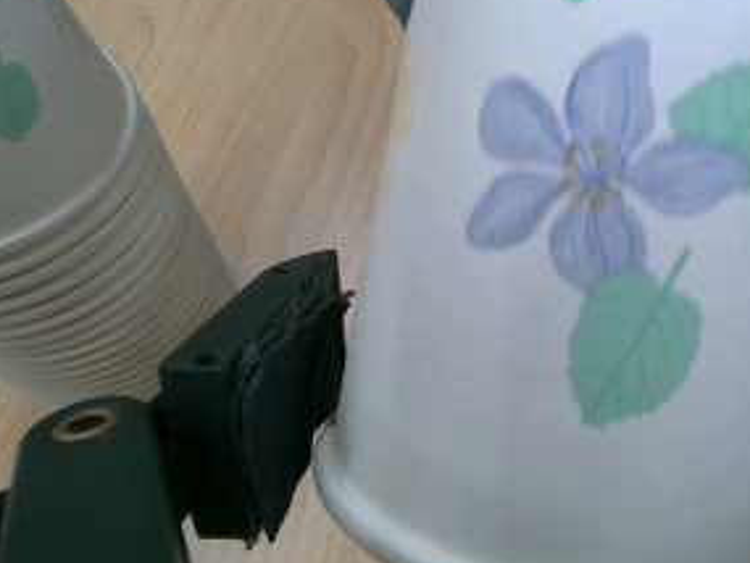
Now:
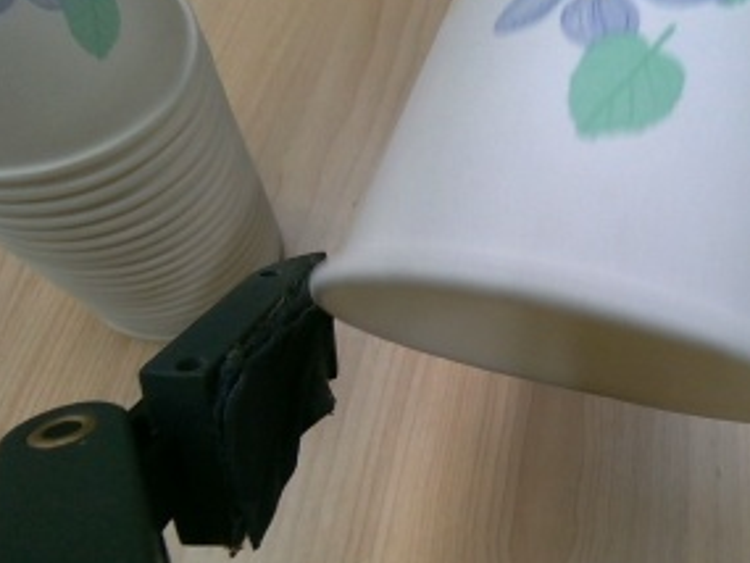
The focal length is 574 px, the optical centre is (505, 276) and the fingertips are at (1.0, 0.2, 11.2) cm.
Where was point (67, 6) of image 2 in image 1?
out of view
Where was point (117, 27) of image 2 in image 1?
[36, 108]
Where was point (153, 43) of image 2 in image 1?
[82, 121]
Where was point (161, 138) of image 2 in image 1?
[95, 217]
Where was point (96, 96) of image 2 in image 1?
[12, 179]
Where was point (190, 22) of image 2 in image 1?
[130, 95]
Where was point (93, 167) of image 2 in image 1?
[15, 253]
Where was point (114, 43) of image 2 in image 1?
[32, 124]
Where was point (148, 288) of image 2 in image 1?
[89, 372]
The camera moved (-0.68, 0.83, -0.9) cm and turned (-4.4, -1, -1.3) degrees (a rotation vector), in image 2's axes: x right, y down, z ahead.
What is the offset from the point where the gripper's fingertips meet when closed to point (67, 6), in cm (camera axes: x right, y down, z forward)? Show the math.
Same point in image 1: out of view, so can't triangulate
Estimated depth ≈ 10.4 cm
Right of the camera = (x - centre x) × depth / focal length = (67 - 505) × 10.4 / 574 = -7.9 cm
Down from the camera = (y - centre y) × depth / focal length = (6 - 276) × 10.4 / 574 = -4.9 cm
From the fingertips = (right, down, depth) - fingertips = (-7.9, -4.9, 10.4) - (1.0, 0.2, 11.2) = (-8.9, -5.1, -0.8) cm
Between the fingers? no
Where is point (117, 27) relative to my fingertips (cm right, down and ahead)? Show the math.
Same point in image 1: (36, 108)
Lens distortion: small
With the camera's turn undone = (36, 108) rotated by (4.4, 1, 1.3) degrees = (45, 51)
Disparity in x = 45 - 117 = -72 px
Pixels from centre = 45 - 505 = -460 px
Depth = (focal length × move right - pixels from centre × move ahead) / disparity = (574 × (-0.68) - (-460) × (-0.9)) / (-72) = (-390.32 - 414) / (-72) = -804.32 / (-72) = 11.2 cm
Right of the camera = (x - centre x) × depth / focal length = (117 - 505) × 11.2 / 574 = -7.6 cm
Down from the camera = (y - centre y) × depth / focal length = (27 - 276) × 11.2 / 574 = -4.9 cm
From the fingertips = (right, down, depth) - fingertips = (-7.6, -4.9, 11.2) - (1.0, 0.2, 11.2) = (-8.6, -5.1, 0.0) cm
Between the fingers? no
